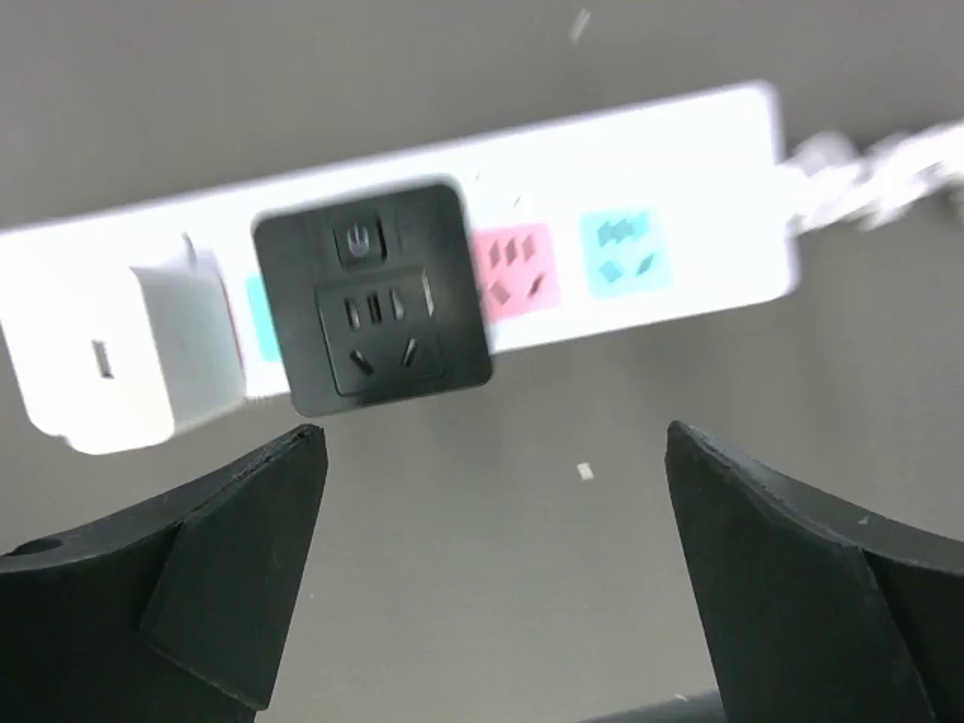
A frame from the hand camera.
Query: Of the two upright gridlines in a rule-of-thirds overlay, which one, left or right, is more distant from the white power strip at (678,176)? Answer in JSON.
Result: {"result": "left"}
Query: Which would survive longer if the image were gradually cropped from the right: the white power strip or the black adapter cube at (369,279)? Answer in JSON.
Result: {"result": "the black adapter cube"}
